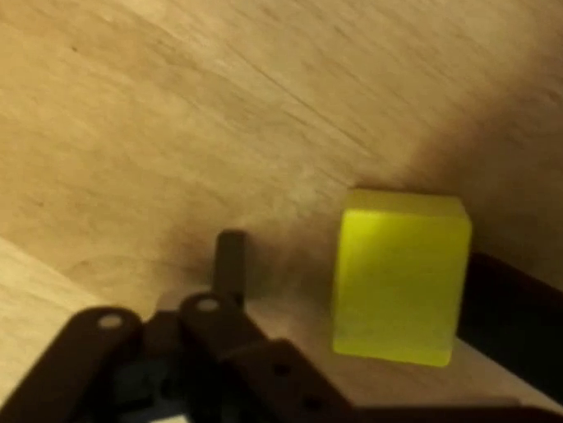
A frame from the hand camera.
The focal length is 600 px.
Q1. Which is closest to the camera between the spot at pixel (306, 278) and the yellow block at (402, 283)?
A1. The yellow block at (402, 283)

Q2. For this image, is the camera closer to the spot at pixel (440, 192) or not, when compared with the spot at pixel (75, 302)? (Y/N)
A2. Y

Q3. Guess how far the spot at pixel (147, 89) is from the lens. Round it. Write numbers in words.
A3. Fifteen centimetres

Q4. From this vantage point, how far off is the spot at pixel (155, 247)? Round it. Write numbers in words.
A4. Seventeen centimetres

